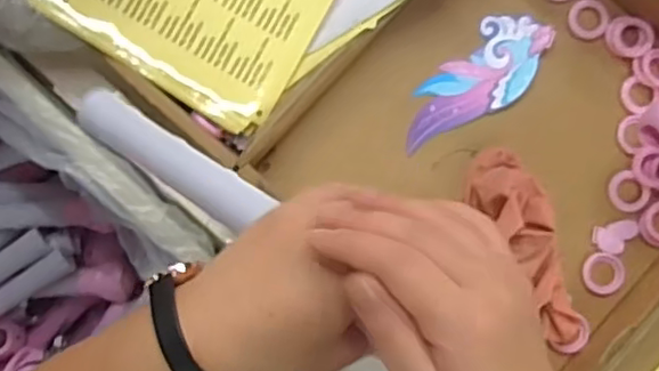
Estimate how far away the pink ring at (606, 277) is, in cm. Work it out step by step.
Endpoints: (603, 251), (603, 297)
Actual size: about 4.1 cm
Apparent size = 297 - 251 = 46 px
Focal length: about 720 px
Depth = focal length * actual size / apparent size = 720 * 4.1 / 46 = 64.2 cm
